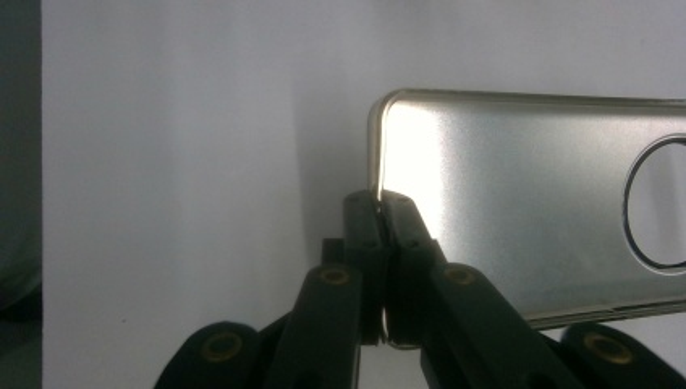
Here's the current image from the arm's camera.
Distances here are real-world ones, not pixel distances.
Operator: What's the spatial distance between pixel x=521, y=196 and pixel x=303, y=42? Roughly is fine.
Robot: 4 in
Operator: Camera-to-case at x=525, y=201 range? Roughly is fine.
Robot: 5 in
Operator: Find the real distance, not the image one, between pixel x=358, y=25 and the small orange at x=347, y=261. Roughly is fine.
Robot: not in view
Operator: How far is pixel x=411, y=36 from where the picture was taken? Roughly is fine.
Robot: 6 in
